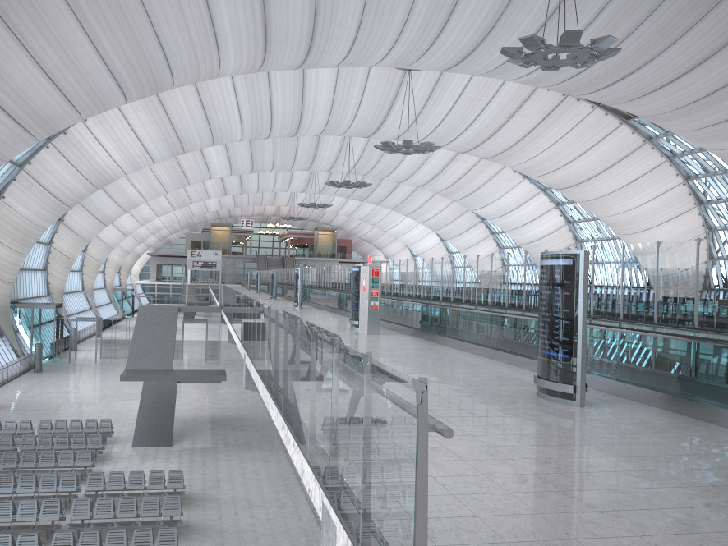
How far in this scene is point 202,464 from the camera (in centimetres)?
2464

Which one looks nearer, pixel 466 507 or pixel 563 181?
pixel 466 507

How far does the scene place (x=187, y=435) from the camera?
1140 inches

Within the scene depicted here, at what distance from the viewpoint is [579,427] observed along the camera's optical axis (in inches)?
296

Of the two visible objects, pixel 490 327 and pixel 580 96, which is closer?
pixel 490 327

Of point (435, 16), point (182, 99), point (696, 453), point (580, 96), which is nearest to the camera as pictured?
point (696, 453)

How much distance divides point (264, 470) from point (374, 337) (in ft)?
27.2

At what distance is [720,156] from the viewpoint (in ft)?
135

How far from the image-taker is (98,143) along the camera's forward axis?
143 feet

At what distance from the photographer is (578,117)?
48034 mm

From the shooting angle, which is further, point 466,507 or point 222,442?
point 222,442

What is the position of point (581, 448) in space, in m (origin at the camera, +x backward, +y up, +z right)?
(-6.53, -1.57, 1.94)

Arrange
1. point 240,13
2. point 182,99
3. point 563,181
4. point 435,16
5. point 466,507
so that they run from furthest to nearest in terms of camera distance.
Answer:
point 563,181
point 182,99
point 435,16
point 240,13
point 466,507

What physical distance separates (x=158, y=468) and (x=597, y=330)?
1773cm

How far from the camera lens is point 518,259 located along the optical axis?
55.2 feet

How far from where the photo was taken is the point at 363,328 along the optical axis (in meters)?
19.7

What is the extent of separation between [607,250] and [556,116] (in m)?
37.3

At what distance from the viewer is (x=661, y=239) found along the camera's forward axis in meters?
54.7

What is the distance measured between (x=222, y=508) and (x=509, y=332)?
10732mm

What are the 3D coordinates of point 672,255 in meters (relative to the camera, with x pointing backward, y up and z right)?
(-11.31, 0.27, 4.76)

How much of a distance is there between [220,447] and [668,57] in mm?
25323

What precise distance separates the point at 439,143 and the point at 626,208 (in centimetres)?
1473

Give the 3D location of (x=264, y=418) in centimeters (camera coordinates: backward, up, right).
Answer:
(-3298, -660, -450)
